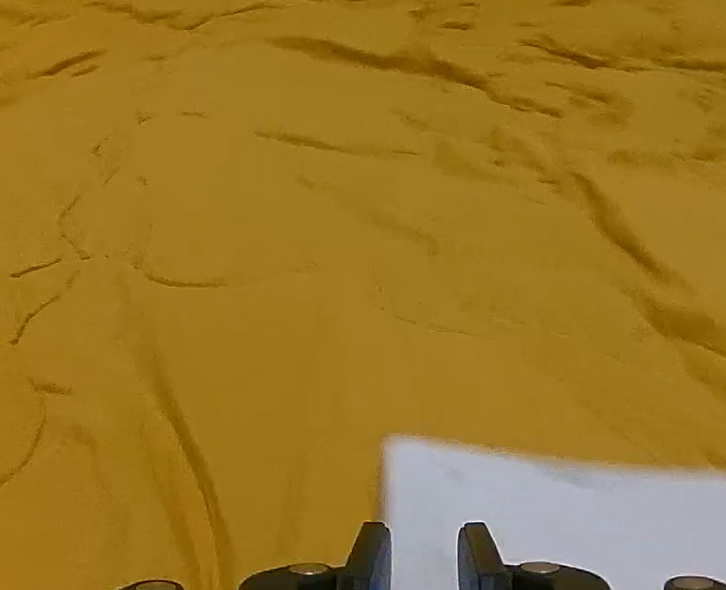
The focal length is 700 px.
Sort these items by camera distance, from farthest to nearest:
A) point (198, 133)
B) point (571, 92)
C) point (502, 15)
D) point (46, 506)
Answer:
point (502, 15) → point (571, 92) → point (198, 133) → point (46, 506)

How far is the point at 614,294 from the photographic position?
15.82 inches

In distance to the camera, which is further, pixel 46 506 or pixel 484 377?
pixel 484 377

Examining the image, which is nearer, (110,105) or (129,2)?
(110,105)

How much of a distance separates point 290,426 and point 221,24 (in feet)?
2.126

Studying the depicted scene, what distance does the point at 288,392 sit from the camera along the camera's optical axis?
0.955 ft

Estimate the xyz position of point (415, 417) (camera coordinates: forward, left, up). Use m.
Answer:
(0.290, -0.022, -0.051)

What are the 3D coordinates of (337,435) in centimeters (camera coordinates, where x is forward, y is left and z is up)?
(27.5, 1.0, -5.5)

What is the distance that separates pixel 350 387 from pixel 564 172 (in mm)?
322

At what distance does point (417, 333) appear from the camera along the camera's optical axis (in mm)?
339

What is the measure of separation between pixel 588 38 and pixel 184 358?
0.862 meters

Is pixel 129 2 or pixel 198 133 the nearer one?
pixel 198 133

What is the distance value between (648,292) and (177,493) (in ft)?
1.006

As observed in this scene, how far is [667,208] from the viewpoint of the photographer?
1.679 feet

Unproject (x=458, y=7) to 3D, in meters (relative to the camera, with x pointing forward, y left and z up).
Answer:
(0.999, -0.136, 0.441)

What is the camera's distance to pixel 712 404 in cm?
32.6

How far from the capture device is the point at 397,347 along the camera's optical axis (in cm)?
32.9

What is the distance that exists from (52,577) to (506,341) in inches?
9.38

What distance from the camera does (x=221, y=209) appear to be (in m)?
0.416

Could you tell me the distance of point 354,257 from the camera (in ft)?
1.280

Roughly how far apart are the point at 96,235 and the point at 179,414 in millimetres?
153

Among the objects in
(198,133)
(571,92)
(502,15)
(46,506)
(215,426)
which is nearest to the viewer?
(46,506)

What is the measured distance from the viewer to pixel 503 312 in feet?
1.211
